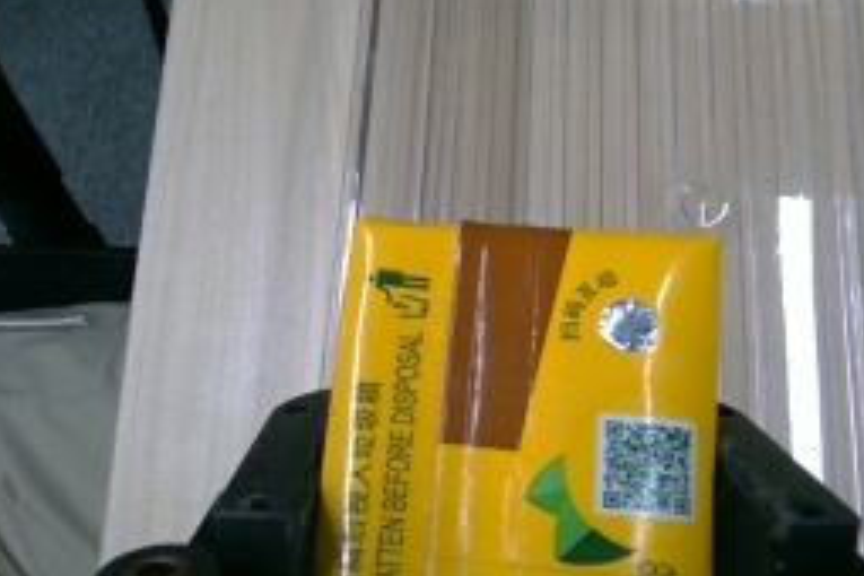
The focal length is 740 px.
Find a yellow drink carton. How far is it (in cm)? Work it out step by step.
Position in the image: (523, 492)
Opposite edges: (325, 505), (714, 526)
Apparent span = sqrt((714 - 325)^2 + (526 - 505)^2) = 390 px
Real span ≈ 4.0 cm
Depth = focal length * real span / apparent span = 740 * 4.0 / 390 = 7.6 cm
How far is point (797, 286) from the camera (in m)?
0.194
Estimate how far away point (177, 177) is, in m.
0.214
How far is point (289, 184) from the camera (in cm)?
21.1
